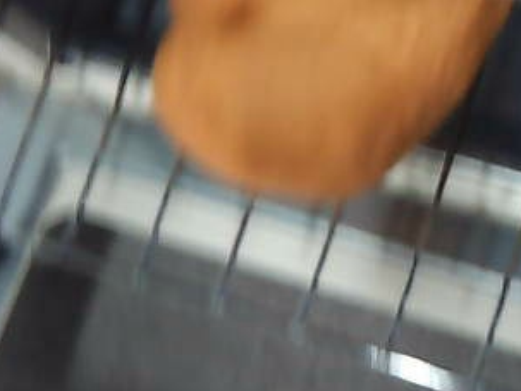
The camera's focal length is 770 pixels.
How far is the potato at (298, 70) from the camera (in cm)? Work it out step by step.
Actual span ≈ 6.0 cm
Endpoints: (161, 41), (457, 104)
Apparent span = √((457 - 161)² + (104 - 41)²) = 303 px
Depth = focal length × actual span / apparent span = 770 × 6.0 / 303 = 15.2 cm
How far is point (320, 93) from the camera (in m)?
0.142
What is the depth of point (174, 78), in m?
0.150
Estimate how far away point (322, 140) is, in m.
0.148
